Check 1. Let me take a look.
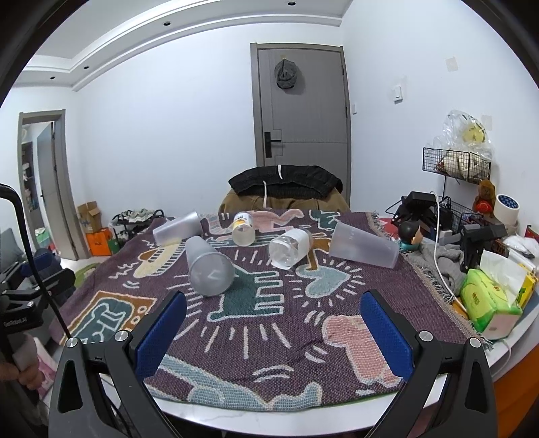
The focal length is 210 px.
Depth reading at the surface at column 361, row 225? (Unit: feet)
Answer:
2.0 ft.
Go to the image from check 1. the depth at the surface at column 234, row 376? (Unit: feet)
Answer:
0.7 ft.
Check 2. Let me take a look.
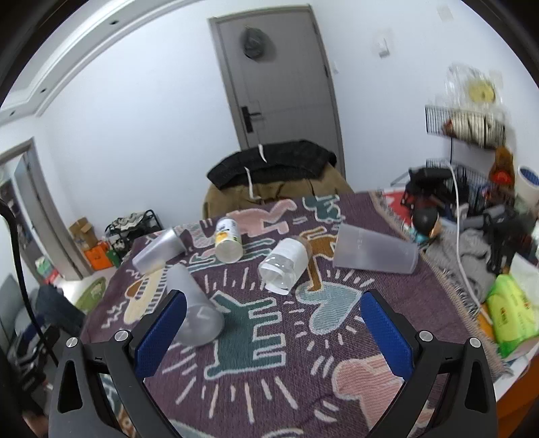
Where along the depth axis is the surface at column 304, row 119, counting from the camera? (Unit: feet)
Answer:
5.1 ft.
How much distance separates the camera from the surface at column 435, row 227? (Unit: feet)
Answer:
1.0 ft.
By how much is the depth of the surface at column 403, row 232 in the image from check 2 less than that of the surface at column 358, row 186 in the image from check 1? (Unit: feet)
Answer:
4.3 ft.
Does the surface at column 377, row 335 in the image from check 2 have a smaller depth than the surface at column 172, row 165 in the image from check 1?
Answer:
Yes.
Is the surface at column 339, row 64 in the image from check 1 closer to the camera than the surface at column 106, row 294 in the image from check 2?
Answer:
No.
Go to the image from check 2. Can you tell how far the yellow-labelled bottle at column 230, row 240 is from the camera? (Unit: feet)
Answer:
1.4 ft.
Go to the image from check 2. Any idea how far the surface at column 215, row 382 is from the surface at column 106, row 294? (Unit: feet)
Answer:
1.3 ft.
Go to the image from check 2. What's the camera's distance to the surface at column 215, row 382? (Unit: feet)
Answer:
0.8 ft.
